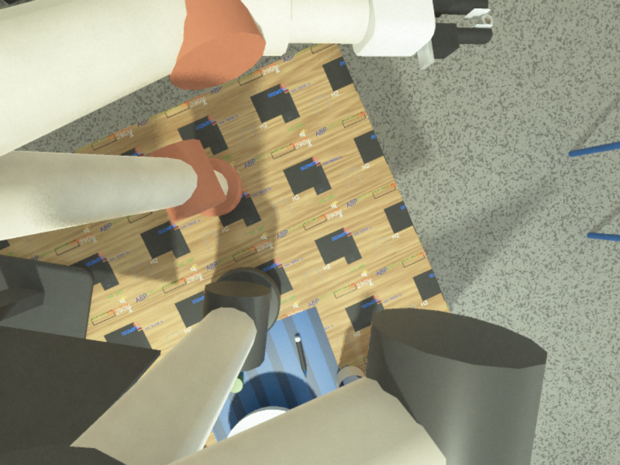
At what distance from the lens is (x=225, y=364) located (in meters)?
0.38

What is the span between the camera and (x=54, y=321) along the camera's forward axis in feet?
2.26

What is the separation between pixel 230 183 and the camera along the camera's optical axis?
0.66 metres

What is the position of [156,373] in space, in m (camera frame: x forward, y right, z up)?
(0.313, -0.134, -0.123)

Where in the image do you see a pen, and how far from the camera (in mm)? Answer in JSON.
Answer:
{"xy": [301, 355], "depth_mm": 717}

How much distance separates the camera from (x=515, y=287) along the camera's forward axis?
1.64 meters

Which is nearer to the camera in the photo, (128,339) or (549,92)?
(128,339)

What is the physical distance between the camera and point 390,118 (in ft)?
5.10

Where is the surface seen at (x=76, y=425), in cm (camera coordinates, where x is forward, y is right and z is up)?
(38.2, -24.8, -20.5)

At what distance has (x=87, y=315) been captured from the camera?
695mm

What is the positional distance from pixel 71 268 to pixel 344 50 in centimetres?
133.0

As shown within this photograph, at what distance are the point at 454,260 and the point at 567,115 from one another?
0.81 meters

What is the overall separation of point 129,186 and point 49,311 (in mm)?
509

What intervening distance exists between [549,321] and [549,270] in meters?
0.23

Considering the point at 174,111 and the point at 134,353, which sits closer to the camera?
the point at 134,353

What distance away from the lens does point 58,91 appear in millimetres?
200

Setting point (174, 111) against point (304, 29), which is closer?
point (304, 29)

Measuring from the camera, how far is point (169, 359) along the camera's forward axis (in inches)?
13.45
